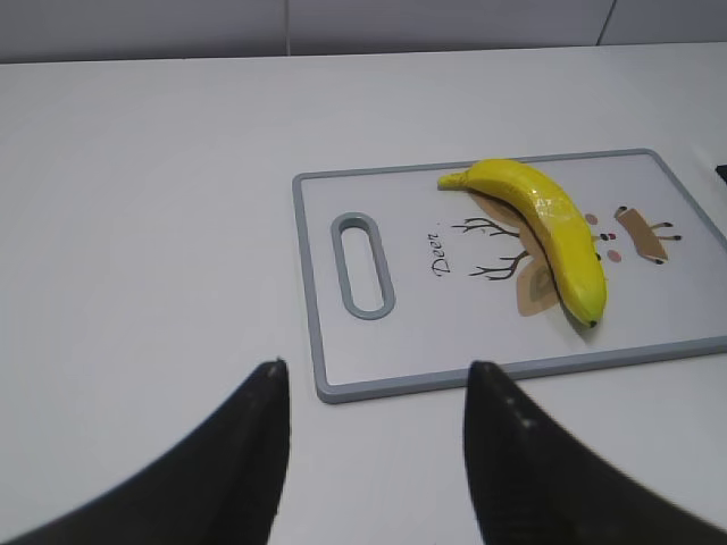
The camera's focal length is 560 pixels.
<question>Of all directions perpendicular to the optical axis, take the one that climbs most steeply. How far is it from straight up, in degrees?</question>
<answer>51 degrees</answer>
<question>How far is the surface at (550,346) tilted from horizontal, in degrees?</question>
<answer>0 degrees</answer>
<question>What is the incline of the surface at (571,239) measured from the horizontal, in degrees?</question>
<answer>11 degrees</answer>
